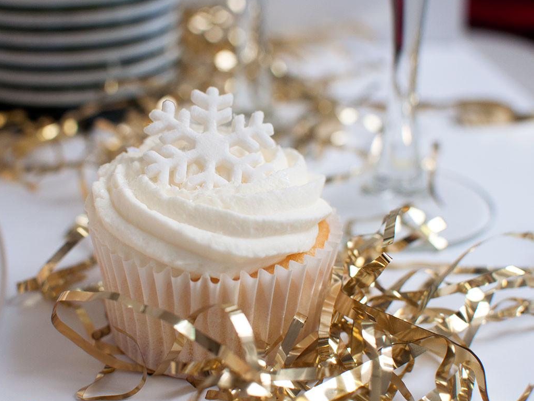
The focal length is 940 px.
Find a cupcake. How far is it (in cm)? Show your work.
Position in the image: (210, 228)
Endpoints: (117, 155), (318, 314)
Span in pixels = √((318 − 117)² + (314 − 155)²) = 256 px
Actual span ≈ 7.1 cm
Distance from the camera = focal length × actual span ÷ span in pixels = 940 × 7.1 ÷ 256 = 26.1 cm
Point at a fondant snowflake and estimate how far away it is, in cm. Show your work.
Position in the image: (208, 143)
Endpoints: (147, 152), (275, 143)
Span in pixels = √((275 − 147)² + (152 − 143)²) = 128 px
Actual span ≈ 3.7 cm
Distance from the camera = focal length × actual span ÷ span in pixels = 940 × 3.7 ÷ 128 = 27.2 cm
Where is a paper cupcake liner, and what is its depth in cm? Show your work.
Position in the image: (206, 291)
Endpoints: (106, 309), (327, 287)
Span in pixels = √((327 − 106)² + (309 − 287)²) = 222 px
Actual span ≈ 6.1 cm
Distance from the camera = focal length × actual span ÷ span in pixels = 940 × 6.1 ÷ 222 = 25.8 cm
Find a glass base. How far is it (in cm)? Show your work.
Position in the image: (443, 203)
Endpoints: (322, 197), (494, 210)
Span in pixels = √((494 − 322)² + (210 − 197)²) = 172 px
Actual span ≈ 6.5 cm
Distance from the camera = focal length × actual span ÷ span in pixels = 940 × 6.5 ÷ 172 = 35.5 cm
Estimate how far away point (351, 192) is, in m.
0.369
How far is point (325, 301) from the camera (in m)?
0.272
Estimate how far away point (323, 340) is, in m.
0.264
